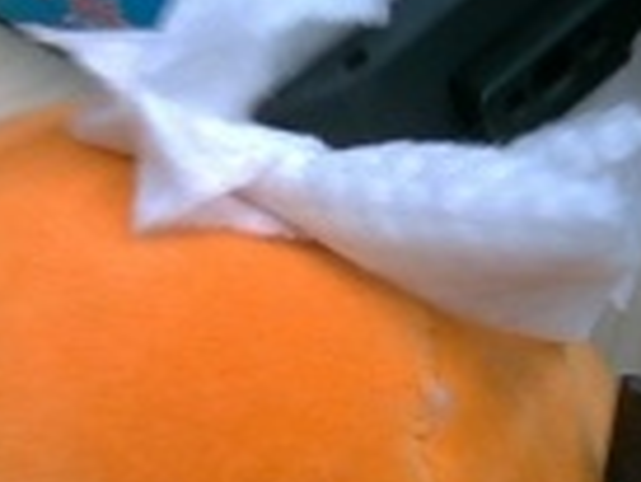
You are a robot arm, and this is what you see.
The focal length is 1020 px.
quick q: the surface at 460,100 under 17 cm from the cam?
yes
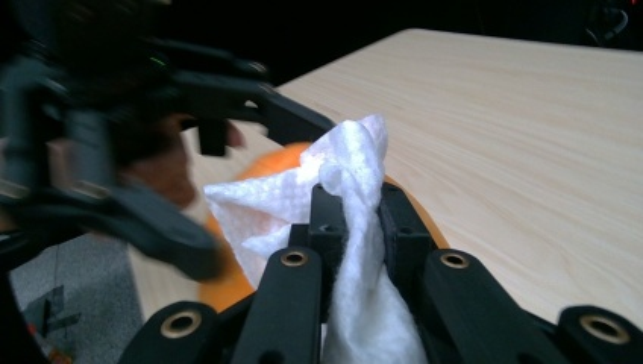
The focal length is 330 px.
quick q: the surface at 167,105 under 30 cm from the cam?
yes
